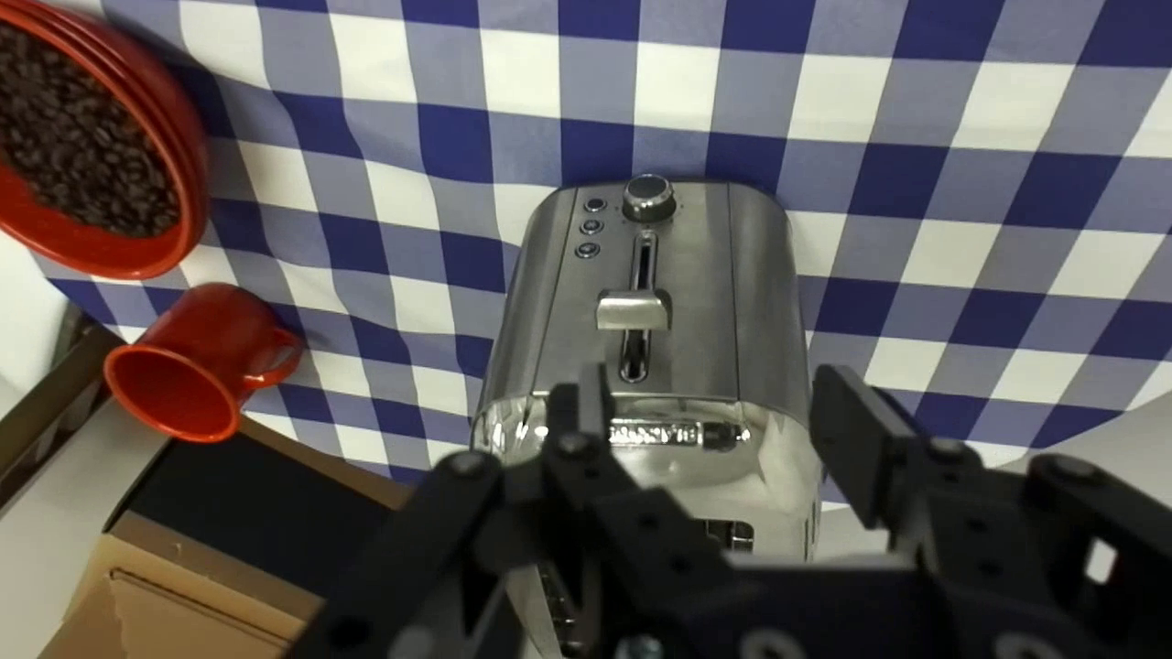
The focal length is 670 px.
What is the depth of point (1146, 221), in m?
0.350
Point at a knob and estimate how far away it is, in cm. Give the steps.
Position in the image: (648, 199)
Endpoints: (623, 198), (675, 198)
Apparent size = 675 − 623 = 52 px
Actual size ≈ 2.5 cm
Distance = focal length × actual size ÷ apparent size = 670 × 2.5 ÷ 52 = 32.2 cm
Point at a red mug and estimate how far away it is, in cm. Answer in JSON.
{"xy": [219, 319], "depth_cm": 46.0}
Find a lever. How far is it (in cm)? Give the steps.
Position in the image: (634, 312)
Endpoints: (596, 310), (667, 310)
Apparent size = 667 − 596 = 71 px
Actual size ≈ 2.8 cm
Distance = focal length × actual size ÷ apparent size = 670 × 2.8 ÷ 71 = 26.4 cm
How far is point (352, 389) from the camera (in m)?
0.545
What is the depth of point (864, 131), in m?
0.344
